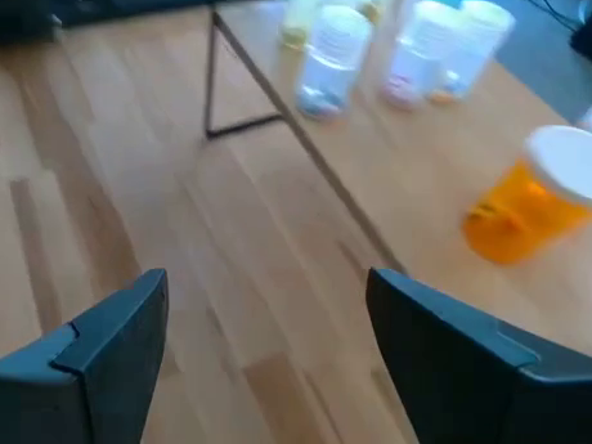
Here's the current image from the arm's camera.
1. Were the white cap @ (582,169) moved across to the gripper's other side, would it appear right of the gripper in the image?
no
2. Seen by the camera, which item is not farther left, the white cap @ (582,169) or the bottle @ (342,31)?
the white cap
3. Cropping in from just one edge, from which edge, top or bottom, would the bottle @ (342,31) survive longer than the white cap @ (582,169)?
bottom
